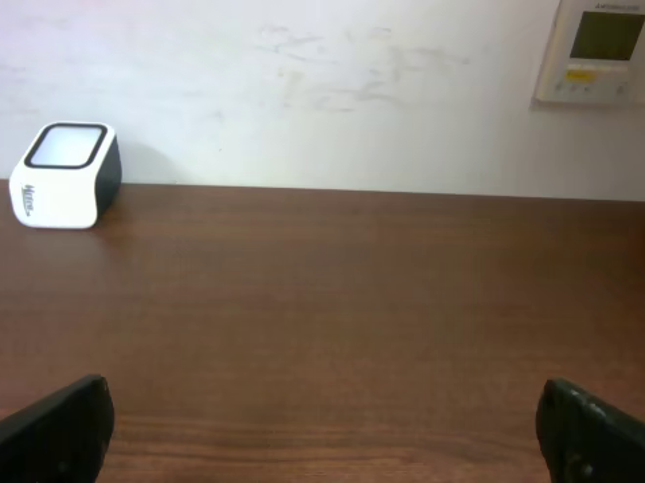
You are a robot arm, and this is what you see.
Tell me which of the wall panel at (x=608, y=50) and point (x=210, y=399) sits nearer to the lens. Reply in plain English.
Point (x=210, y=399) sits closer.
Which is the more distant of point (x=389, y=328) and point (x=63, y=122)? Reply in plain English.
Point (x=63, y=122) is deeper.
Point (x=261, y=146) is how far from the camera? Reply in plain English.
60.2 centimeters.
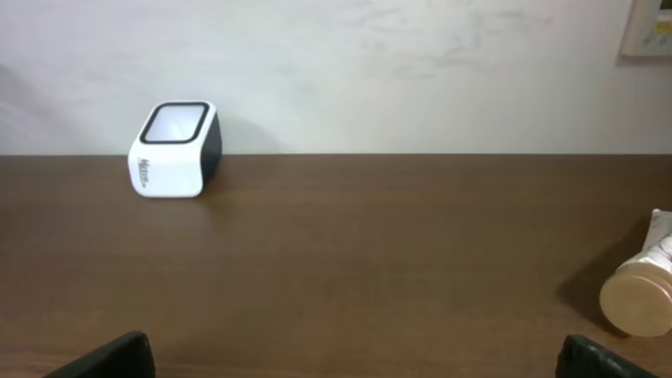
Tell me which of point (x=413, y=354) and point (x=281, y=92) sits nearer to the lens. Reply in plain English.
Point (x=413, y=354) sits closer.
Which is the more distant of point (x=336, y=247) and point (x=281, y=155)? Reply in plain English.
Point (x=281, y=155) is deeper.
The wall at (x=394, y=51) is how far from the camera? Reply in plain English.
56.2 centimeters.
